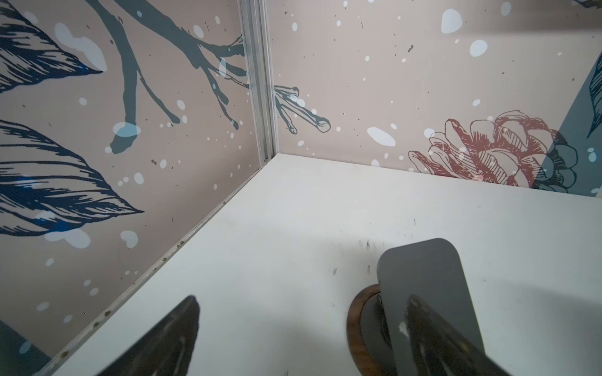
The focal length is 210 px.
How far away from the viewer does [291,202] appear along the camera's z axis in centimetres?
36.0

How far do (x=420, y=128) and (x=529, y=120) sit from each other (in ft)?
0.547

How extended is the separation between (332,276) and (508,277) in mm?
195

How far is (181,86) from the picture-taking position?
1.061ft

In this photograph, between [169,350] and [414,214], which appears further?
[414,214]

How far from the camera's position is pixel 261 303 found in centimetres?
22.0

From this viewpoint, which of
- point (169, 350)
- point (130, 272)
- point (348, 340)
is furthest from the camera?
point (130, 272)

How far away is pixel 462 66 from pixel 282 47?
339 millimetres

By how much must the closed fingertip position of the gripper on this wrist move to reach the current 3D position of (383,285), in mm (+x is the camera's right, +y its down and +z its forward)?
(58, 15, 51)

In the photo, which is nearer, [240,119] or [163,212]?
[163,212]

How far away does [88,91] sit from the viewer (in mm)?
225

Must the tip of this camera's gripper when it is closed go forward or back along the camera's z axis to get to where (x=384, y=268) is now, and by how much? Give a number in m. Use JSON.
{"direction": "forward", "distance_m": 0.054}

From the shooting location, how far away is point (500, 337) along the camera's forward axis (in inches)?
7.39

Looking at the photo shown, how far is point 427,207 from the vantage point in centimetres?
33.8

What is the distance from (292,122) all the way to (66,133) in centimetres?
38.7

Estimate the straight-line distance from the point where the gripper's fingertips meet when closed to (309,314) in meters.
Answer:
0.136

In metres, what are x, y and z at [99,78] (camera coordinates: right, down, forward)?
(-0.220, -0.108, 0.232)

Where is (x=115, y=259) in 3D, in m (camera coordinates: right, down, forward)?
(-0.238, 0.092, 0.272)

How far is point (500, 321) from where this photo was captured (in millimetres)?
199

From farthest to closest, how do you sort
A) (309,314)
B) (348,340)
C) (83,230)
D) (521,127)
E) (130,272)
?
(521,127) > (130,272) > (83,230) > (309,314) > (348,340)

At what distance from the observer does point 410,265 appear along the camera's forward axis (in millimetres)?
151

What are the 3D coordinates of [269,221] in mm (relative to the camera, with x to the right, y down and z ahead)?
(-46, 54, 325)

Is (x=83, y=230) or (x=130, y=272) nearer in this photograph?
(x=83, y=230)

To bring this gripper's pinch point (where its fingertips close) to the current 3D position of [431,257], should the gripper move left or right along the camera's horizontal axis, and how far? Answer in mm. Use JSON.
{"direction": "right", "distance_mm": 98}

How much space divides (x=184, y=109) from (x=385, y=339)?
378mm

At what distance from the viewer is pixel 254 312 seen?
8.39 inches

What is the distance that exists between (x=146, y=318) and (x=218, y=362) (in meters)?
0.092
